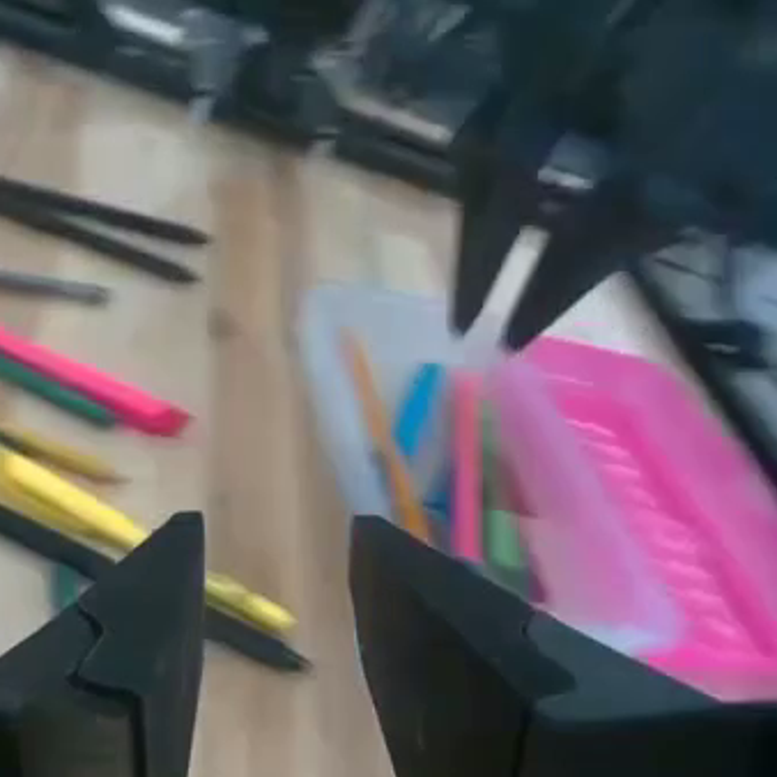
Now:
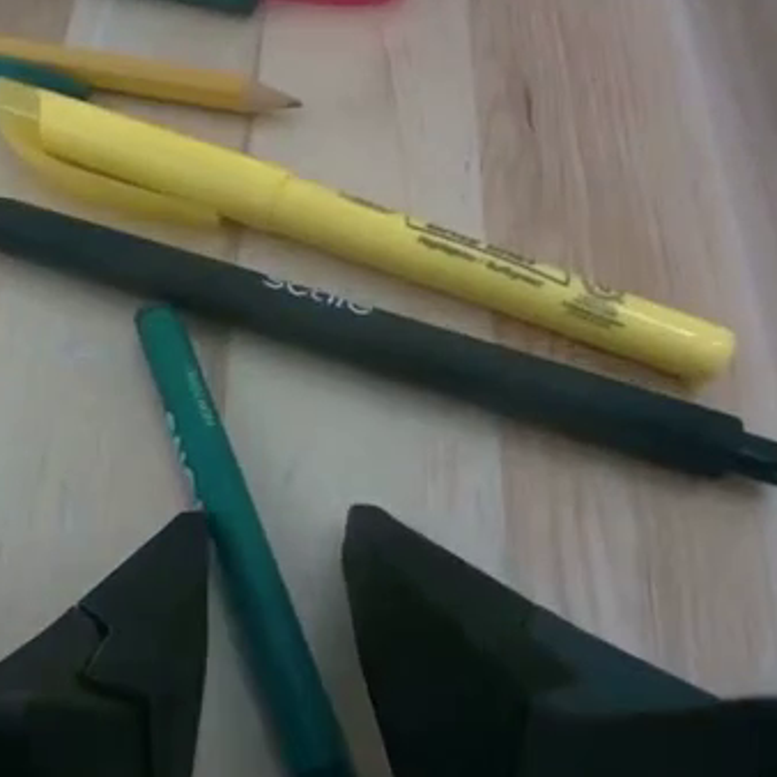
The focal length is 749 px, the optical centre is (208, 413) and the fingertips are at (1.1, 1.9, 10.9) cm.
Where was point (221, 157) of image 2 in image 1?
[95, 503]
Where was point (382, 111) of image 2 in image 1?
[162, 490]
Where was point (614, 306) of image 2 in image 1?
[253, 599]
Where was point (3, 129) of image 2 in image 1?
out of view
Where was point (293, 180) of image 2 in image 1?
[126, 520]
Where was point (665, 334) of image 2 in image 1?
[269, 613]
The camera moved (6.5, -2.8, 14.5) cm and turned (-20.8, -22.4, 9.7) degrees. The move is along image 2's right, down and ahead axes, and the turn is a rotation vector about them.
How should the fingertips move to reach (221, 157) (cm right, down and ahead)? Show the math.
In image 1: (95, 503)
Lens distortion: small
Without the rotation = (95, 503) rotated by (20.8, 22.4, -9.7) degrees = (388, 216)
Parallax in x = 388 - 221 = 167 px
Pixels from centre = 388 - 208 = 180 px
Depth = (focal length * move right - pixels from centre * move ahead) / parallax = (749 * 6.5 - 180 * 14.5) / 167 = (4868.5 - 2610) / 167 = 2258.5 / 167 = 13.5 cm
Right of the camera = (x - centre x) * depth / focal length = (221 - 208) * 13.5 / 749 = 0.2 cm
Down from the camera = (y - centre y) * depth / focal length = (157 - 413) * 13.5 / 749 = -4.6 cm
Offset = (right, down, depth) - fingertips = (0.2, -4.6, 13.5) - (1.1, 1.9, 10.9) = (-0.9, -6.5, 2.6) cm
Between the fingers? no
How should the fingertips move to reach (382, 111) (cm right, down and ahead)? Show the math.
In image 1: (162, 490)
Lens distortion: small
Without the rotation = (162, 490) rotated by (20.8, 22.4, -9.7) degrees = (460, 188)
Parallax in x = 460 - 382 = 78 px
Pixels from centre = 460 - 208 = 252 px
Depth = (focal length * move right - pixels from centre * move ahead) / parallax = (749 * 6.5 - 252 * 14.5) / 78 = (4868.5 - 3654) / 78 = 1214.5 / 78 = 15.6 cm
Right of the camera = (x - centre x) * depth / focal length = (382 - 208) * 15.6 / 749 = 3.6 cm
Down from the camera = (y - centre y) * depth / focal length = (111 - 413) * 15.6 / 749 = -6.3 cm
Offset = (right, down, depth) - fingertips = (3.6, -6.3, 15.6) - (1.1, 1.9, 10.9) = (2.5, -8.2, 4.7) cm
Between the fingers? no
